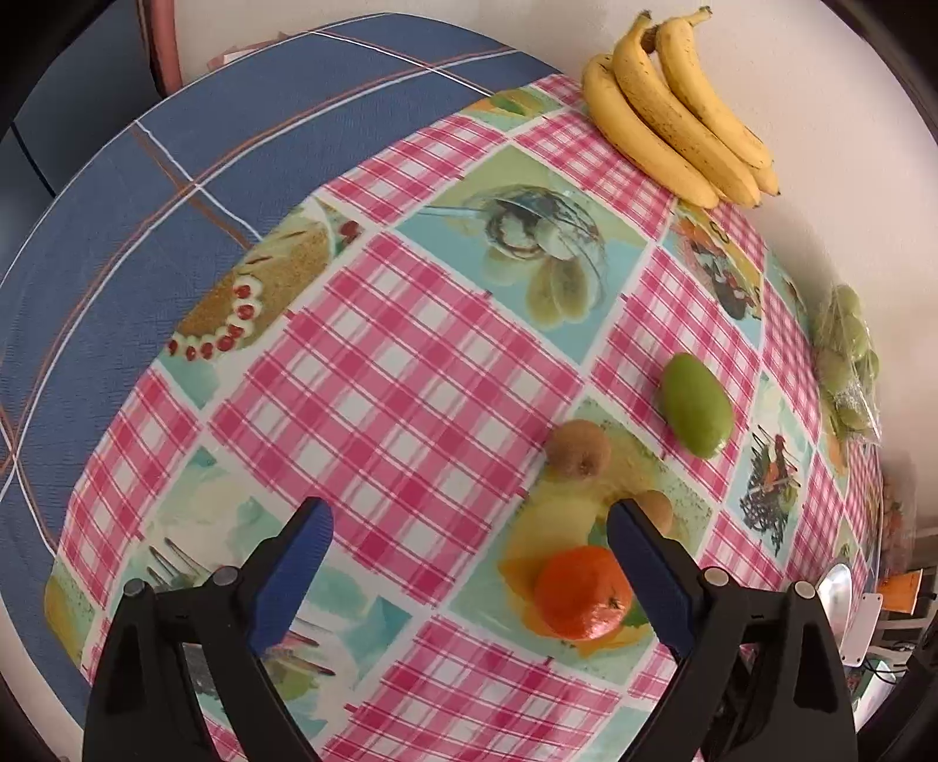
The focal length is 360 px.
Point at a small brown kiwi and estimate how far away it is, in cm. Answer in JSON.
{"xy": [578, 445], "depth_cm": 13.6}
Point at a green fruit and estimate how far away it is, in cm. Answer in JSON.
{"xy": [695, 403], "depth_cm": 14.9}
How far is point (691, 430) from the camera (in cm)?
15.2
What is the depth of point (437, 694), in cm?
11.9
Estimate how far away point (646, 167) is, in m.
0.224
